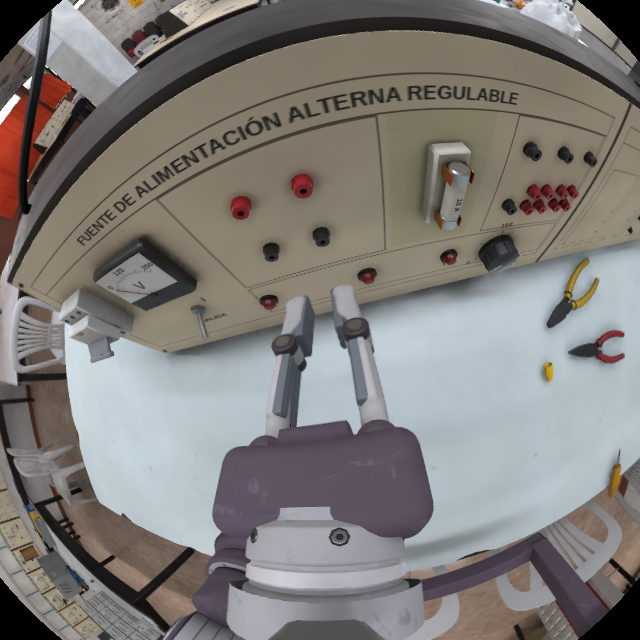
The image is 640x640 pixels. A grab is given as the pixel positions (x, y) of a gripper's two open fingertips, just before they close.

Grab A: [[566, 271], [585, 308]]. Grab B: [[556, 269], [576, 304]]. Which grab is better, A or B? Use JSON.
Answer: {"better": "A", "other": "finger_hits_object"}

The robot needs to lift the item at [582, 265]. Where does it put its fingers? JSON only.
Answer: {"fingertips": [[563, 275], [581, 313]]}

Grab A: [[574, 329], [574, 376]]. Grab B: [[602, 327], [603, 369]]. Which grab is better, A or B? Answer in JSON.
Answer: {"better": "B", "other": "off_balance"}

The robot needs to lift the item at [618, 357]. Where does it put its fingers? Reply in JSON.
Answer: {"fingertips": [[601, 329], [601, 367]]}

